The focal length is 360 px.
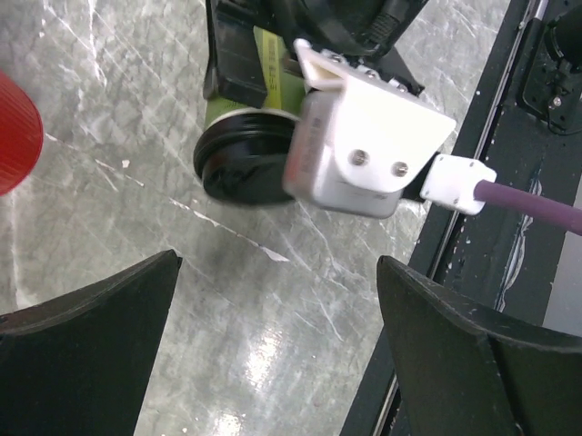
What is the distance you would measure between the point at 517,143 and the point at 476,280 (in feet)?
0.516

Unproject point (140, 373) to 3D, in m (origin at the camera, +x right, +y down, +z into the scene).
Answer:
(-0.049, 0.050, 0.116)

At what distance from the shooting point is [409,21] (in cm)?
16.5

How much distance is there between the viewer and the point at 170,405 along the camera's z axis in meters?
0.265

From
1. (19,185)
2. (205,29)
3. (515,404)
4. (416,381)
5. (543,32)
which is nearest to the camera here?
(515,404)

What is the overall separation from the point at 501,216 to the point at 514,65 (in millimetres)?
175

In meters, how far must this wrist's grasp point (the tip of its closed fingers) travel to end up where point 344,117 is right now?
0.064

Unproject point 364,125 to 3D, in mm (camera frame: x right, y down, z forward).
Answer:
(27, -34, 127)

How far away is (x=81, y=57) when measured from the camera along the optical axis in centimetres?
28.4

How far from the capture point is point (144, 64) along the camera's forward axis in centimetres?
29.5

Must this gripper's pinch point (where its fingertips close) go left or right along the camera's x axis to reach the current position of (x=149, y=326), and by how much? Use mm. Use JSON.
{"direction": "left", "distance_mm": 42}

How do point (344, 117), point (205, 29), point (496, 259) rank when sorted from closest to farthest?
point (344, 117), point (205, 29), point (496, 259)

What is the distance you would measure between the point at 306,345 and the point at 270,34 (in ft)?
0.761

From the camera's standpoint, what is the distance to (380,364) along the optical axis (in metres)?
0.312

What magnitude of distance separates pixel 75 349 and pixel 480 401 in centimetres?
8.8

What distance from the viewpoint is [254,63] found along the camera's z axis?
161 millimetres

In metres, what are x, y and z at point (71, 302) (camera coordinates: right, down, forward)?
(-0.056, 0.021, 0.091)

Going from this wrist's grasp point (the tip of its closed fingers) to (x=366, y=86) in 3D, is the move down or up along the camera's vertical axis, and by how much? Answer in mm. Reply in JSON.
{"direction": "up", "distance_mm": 65}

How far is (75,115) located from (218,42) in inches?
7.16

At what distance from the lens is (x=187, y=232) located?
0.285 m

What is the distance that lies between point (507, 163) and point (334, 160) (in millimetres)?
323

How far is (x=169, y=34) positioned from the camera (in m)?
0.304

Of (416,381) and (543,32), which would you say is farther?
(543,32)

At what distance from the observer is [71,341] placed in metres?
0.079

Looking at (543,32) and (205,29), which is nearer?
(205,29)

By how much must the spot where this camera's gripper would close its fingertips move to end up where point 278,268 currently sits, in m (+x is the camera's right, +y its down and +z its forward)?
(-0.003, 0.023, 0.149)
